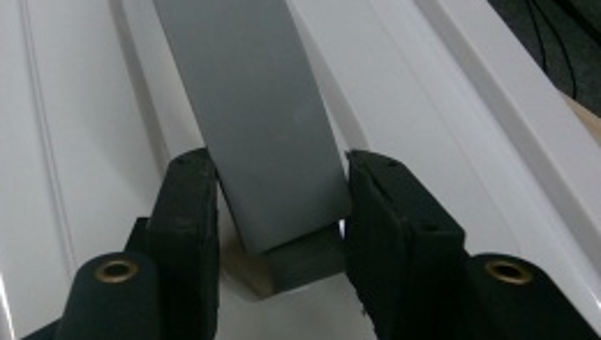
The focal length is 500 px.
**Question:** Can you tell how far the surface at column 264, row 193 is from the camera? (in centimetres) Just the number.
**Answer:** 9.7

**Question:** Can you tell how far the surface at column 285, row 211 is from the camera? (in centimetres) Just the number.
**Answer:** 9.8

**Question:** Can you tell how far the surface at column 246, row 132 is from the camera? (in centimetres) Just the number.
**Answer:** 9.6

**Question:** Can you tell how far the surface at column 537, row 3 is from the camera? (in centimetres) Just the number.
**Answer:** 135.7

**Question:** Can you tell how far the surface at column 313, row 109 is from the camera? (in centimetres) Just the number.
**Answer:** 9.7

